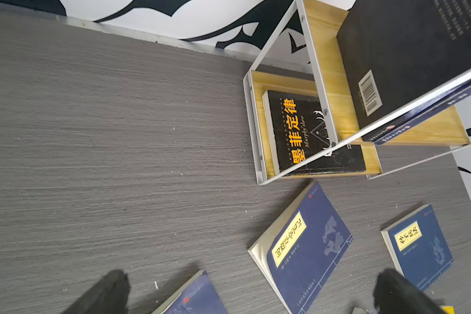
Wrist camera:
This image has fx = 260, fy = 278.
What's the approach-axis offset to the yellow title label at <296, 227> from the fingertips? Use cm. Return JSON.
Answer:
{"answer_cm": 27}
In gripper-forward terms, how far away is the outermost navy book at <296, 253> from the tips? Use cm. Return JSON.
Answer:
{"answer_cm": 24}
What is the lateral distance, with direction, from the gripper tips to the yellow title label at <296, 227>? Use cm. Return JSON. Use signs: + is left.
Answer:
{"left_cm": -8}
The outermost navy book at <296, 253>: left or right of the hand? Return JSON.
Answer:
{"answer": "right"}
